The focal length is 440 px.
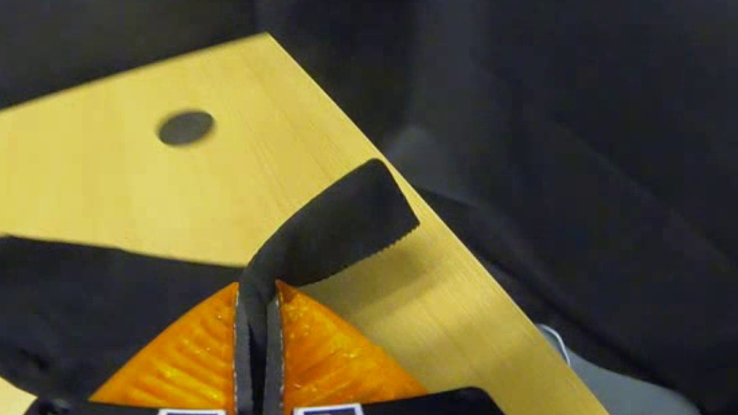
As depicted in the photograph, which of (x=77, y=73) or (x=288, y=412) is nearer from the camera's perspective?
(x=288, y=412)

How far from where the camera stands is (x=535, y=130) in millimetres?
609

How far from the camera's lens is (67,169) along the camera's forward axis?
0.33 metres

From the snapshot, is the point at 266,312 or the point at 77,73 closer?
the point at 266,312

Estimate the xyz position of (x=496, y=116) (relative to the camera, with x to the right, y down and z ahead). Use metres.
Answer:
(0.203, -0.149, 0.654)

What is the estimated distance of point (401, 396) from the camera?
9.7cm

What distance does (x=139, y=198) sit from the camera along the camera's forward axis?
0.33 metres

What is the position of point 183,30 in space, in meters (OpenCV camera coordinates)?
(-0.211, -0.238, 0.450)

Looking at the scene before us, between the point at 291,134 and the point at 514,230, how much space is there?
479mm

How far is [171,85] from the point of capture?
16.92 inches

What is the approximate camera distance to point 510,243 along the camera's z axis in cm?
74.1

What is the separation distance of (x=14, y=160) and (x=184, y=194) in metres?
0.19

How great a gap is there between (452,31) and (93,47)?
50.9 cm

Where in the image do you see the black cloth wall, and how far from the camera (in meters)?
(604, 19), 0.440 meters

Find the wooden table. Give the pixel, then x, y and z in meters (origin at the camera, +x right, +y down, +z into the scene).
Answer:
(66, 153), at (-0.279, -0.051, 0.342)

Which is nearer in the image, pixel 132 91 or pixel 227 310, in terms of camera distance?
pixel 227 310

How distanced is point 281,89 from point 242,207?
17.7 cm

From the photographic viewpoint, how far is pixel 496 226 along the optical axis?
29.62 inches

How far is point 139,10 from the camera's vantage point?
0.40 meters

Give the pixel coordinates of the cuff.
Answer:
[342, 228]
